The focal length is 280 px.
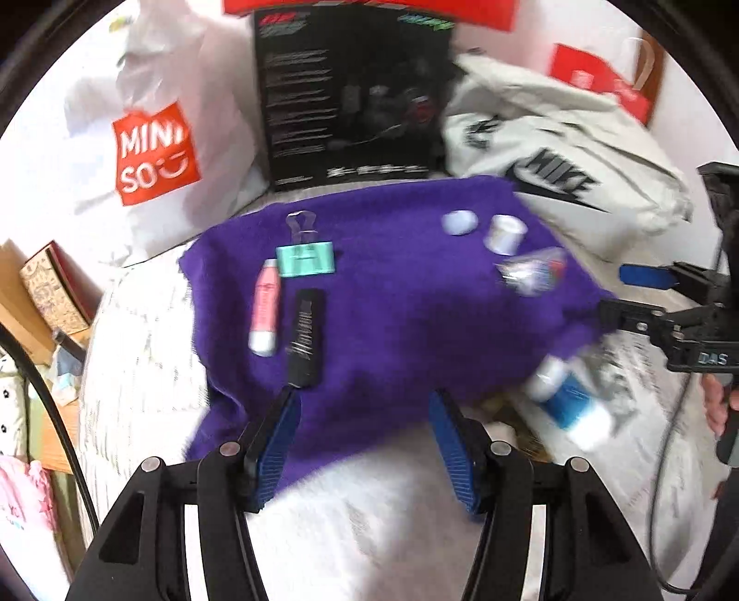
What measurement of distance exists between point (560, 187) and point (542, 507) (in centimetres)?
33.3

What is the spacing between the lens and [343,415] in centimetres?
17.2

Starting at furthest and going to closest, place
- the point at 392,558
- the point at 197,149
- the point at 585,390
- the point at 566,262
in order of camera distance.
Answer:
the point at 566,262, the point at 197,149, the point at 585,390, the point at 392,558

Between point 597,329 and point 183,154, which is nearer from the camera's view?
point 183,154

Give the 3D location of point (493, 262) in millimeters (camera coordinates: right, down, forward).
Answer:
(126, -58, 253)

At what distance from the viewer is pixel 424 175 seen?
34.1 centimetres

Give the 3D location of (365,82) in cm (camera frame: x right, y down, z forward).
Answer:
(0.0, -24.9, 21.9)

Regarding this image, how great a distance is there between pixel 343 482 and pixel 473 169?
37.1cm

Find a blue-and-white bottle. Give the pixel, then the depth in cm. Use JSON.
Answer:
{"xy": [571, 407], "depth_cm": 14.6}

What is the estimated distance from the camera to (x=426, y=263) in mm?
247

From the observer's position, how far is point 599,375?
0.629 feet

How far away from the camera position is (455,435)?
3.25 inches

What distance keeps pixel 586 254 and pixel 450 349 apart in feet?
0.891

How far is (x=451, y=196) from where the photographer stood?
0.282m

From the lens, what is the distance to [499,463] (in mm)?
67

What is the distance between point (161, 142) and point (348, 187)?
226mm

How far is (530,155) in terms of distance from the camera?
254 millimetres

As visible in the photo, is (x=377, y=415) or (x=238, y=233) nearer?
(x=377, y=415)

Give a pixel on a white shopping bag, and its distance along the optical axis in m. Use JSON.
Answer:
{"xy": [153, 138], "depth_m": 0.142}
